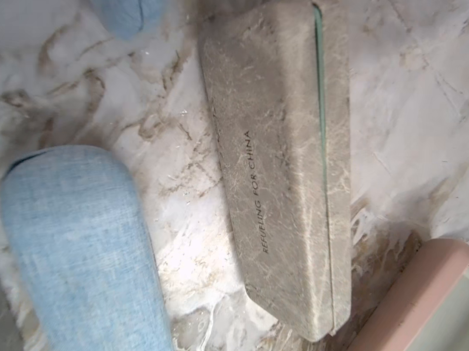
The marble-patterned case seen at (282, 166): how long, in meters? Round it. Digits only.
0.16

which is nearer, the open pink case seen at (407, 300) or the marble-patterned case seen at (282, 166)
marble-patterned case

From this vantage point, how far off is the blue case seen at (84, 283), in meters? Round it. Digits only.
0.13

